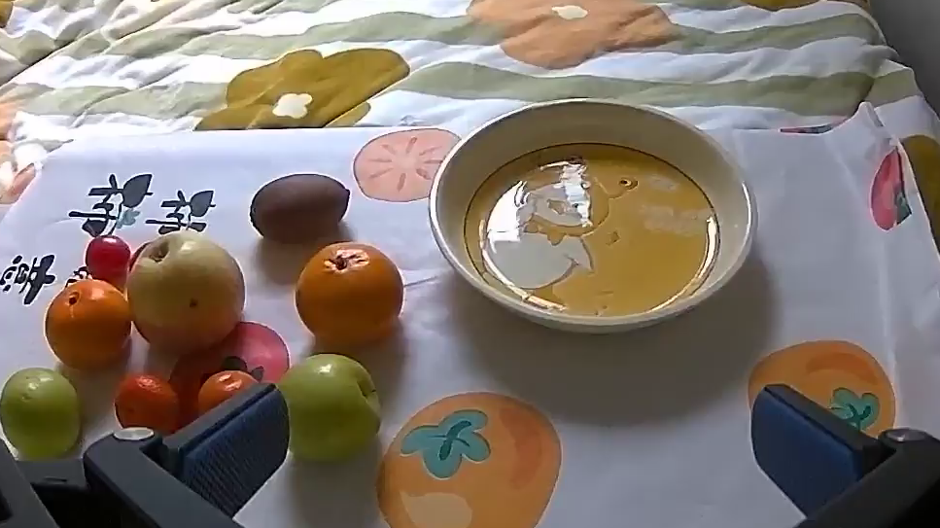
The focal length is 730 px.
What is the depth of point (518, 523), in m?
0.334
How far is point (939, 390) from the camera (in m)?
0.325
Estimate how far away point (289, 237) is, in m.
0.462
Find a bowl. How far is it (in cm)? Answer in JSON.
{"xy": [733, 243], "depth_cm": 42.6}
